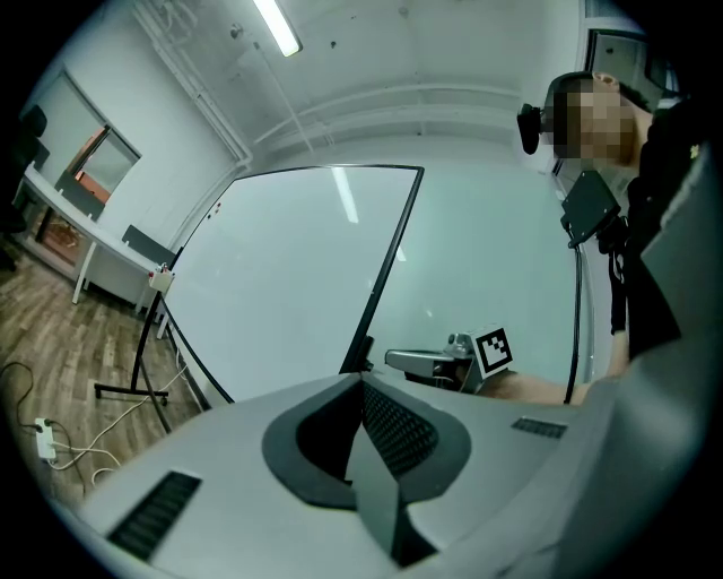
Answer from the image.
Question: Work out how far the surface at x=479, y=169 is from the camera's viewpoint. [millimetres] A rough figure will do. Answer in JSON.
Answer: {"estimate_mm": 917}

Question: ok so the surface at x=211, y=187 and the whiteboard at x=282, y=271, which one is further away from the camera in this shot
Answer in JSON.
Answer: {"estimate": "surface at x=211, y=187"}

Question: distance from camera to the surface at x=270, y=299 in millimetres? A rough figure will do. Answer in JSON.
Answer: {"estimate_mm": 437}

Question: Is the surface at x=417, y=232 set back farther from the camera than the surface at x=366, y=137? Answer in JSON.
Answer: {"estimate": false}

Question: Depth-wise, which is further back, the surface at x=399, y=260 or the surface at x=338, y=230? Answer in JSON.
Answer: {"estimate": "surface at x=399, y=260"}

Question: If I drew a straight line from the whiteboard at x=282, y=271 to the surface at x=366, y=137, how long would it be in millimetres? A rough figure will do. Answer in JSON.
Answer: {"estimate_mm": 2383}

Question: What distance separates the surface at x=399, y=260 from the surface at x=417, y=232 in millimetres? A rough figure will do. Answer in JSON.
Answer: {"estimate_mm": 181}

